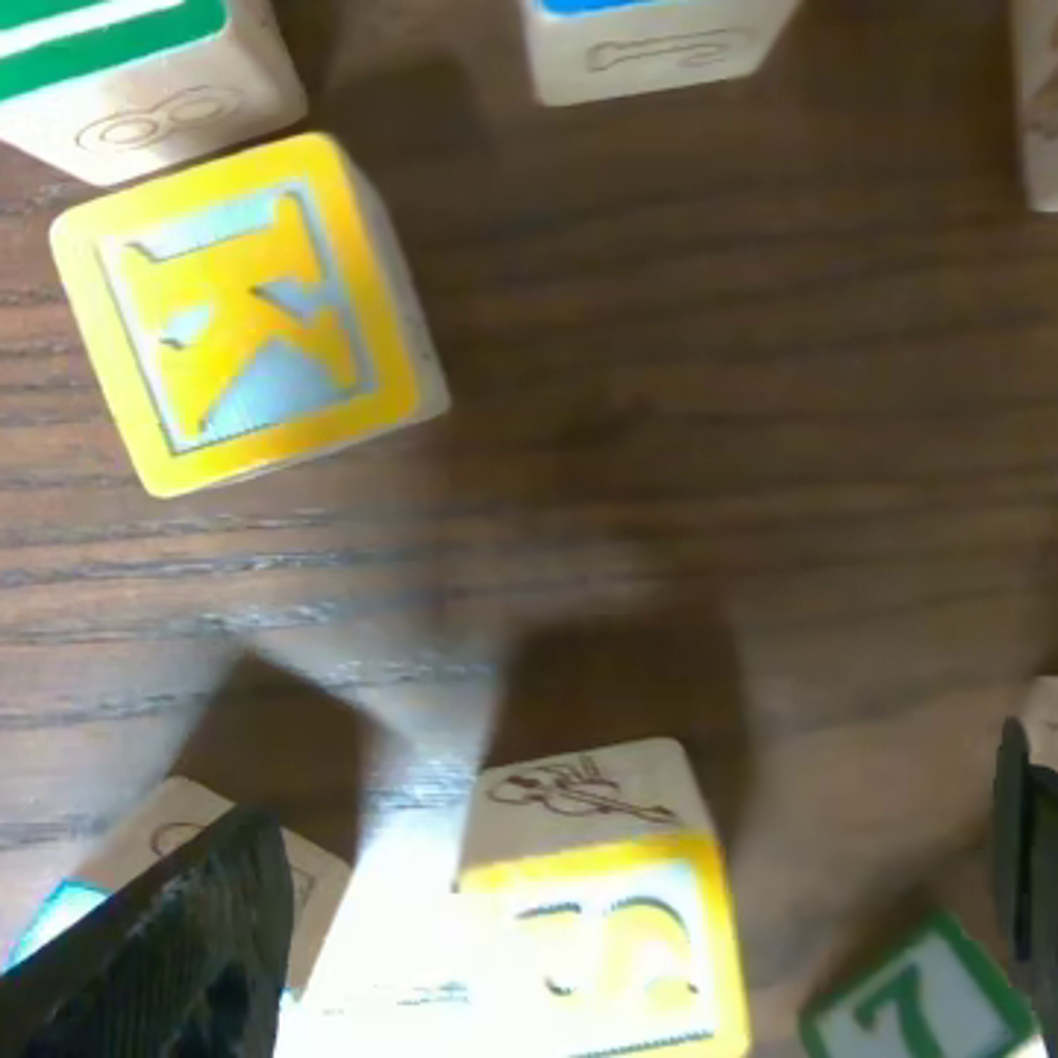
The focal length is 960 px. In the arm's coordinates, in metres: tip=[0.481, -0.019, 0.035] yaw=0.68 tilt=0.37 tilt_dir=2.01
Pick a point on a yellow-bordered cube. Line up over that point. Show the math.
Yellow-bordered cube: pixel (571, 865)
Spot straight below the gripper: (611, 826)
Offset right in the image ≈ -0.005 m
Offset up in the image ≈ -0.004 m
Image right, in the arm's axes = (cos(yaw), sin(yaw)) = (cos(0.68), sin(0.68)) = (0.778, 0.629)
Image up, in the arm's axes = (-sin(yaw), cos(yaw)) = (-0.629, 0.778)
Move = offset right × image right + offset up × image up = -0.005 × (0.778, 0.629) + (-0.004) × (-0.629, 0.778) = (-0.001, -0.006) m
Goal = tip + move = (0.481, -0.019) + (-0.001, -0.006) = (0.480, -0.025) m
Length of the move = √((-0.001)² + (-0.006)²) = 0.006 m
Already lined up (within 0.02 m)? 0.006 < 0.02, so yes
